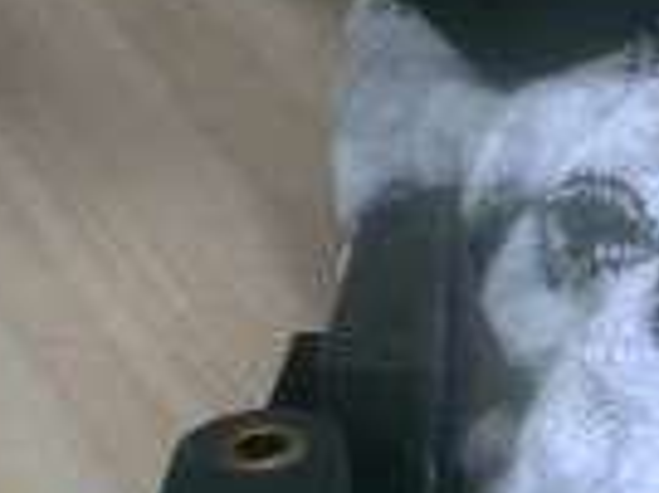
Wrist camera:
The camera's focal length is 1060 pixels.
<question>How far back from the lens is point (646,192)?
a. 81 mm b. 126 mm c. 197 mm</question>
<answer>a</answer>
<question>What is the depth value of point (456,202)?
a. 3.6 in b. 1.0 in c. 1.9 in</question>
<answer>a</answer>
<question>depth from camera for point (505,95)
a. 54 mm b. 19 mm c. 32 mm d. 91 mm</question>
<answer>d</answer>
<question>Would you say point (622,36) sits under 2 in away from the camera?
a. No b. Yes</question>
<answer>a</answer>
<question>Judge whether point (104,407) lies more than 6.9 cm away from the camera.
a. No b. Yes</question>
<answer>b</answer>
